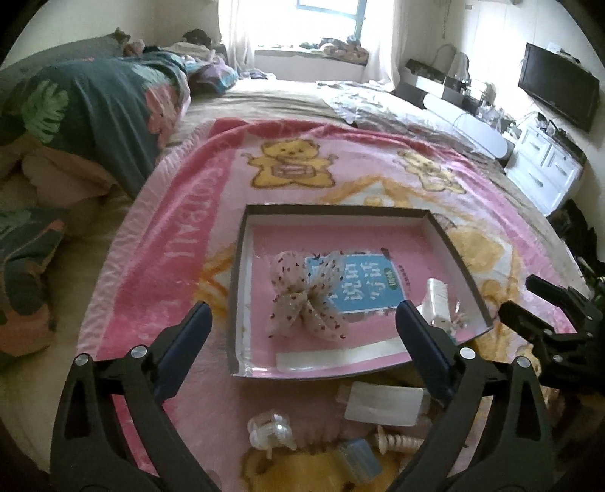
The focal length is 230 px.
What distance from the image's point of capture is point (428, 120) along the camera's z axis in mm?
1019

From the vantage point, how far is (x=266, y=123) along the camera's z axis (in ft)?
1.844

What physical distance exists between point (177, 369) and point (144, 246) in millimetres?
288

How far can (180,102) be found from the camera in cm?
38.8

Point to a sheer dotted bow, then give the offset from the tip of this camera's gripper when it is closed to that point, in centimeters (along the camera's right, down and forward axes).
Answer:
(306, 298), offset (0.5, 2.4, 10.4)

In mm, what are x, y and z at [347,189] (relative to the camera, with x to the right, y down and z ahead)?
(86, -98, 427)

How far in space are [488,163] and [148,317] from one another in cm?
122.4

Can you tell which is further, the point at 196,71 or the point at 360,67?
the point at 360,67

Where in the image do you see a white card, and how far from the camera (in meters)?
[382,405], 0.164 meters

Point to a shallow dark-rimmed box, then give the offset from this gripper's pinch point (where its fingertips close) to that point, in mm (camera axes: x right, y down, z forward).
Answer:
(332, 209), offset (45, -81, 206)

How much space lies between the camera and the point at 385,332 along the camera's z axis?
9.36 inches

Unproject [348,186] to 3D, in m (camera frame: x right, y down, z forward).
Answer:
(0.090, -0.105, 0.434)

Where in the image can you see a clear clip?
[270,431]

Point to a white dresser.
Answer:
(544, 166)

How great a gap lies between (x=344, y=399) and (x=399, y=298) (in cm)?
14.4

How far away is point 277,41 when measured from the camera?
1.973 m

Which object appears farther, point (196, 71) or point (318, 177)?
point (196, 71)

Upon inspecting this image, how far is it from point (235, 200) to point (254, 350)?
24.8 centimetres

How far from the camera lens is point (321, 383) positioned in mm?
194

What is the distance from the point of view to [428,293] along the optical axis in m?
0.245

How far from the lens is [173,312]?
232 millimetres

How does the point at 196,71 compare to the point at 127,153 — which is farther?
the point at 196,71
